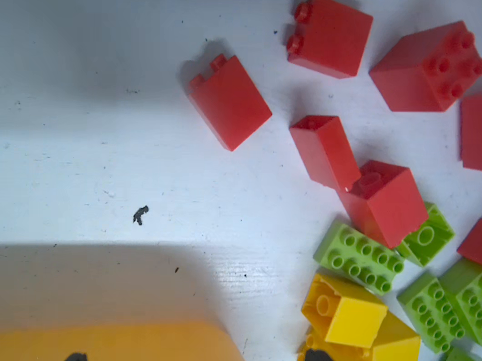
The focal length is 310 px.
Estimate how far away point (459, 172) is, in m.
0.231
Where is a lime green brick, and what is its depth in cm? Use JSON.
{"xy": [351, 254], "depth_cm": 21.8}
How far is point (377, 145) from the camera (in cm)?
21.2
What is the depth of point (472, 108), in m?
0.207
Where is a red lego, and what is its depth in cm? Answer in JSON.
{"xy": [430, 68], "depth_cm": 16.6}
